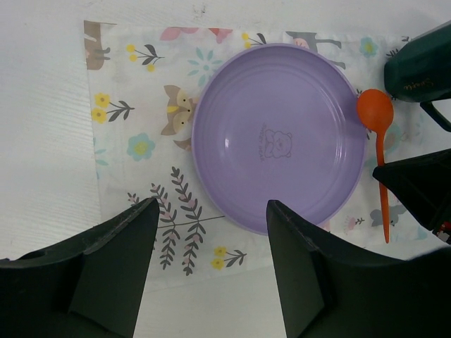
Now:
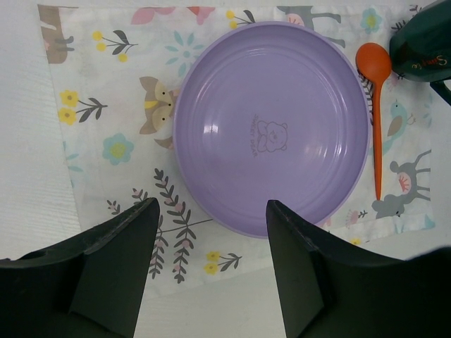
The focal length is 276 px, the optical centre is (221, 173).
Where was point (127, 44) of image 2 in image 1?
[155, 56]
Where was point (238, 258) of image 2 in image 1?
[243, 255]
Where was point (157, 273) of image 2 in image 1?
[168, 264]
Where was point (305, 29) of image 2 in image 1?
[310, 51]
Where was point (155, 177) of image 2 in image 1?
[172, 174]
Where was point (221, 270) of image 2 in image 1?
[227, 265]
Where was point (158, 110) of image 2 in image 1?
[178, 115]
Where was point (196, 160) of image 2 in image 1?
[210, 161]
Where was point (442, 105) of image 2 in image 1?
[431, 124]
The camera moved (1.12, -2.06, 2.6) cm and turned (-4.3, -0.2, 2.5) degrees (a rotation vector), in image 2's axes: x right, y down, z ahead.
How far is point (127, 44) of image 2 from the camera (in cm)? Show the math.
Match in image 1: (155, 56)
Lens distortion: small
Without the rotation = (155, 56) rotated by (4.3, 0.2, -2.5) degrees = (148, 34)
Disparity in x = 148 − 127 = 21 px
Pixels from centre = 148 − 221 = -73 px
Depth = (focal length × move right − pixels from centre × move ahead) / disparity = (276 × 1.12 − (-73) × 2.6) / 21 = (309.12 − (-189.8)) / 21 = 498.92 / 21 = 23.8 cm
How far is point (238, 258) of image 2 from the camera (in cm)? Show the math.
Match in image 1: (243, 255)
Lens distortion: small
Without the rotation = (243, 255) rotated by (4.3, 0.2, -2.5) degrees = (247, 232)
Disparity in y = 232 − 258 = -26 px
Pixels from centre = 232 − 173 = 59 px
Depth = (focal length × move down − pixels from centre × move ahead) / disparity = (276 × (-2.06) − 59 × 2.6) / (-26) = (-568.56 − 153.4) / (-26) = -721.96 / (-26) = 27.8 cm
